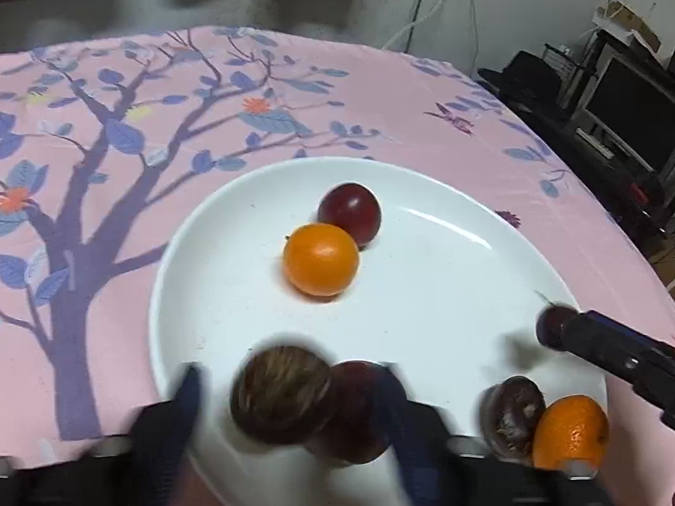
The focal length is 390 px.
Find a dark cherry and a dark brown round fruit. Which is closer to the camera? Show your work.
Dark cherry: pixel (347, 438), depth ≈ 13.3 cm
Dark brown round fruit: pixel (351, 207), depth ≈ 21.9 cm
Comparison: 13.3 < 21.9
Answer: dark cherry
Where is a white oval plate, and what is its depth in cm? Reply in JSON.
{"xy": [445, 298], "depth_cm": 23.1}
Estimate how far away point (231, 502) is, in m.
0.11
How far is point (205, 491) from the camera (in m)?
0.14
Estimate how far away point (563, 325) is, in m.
0.15
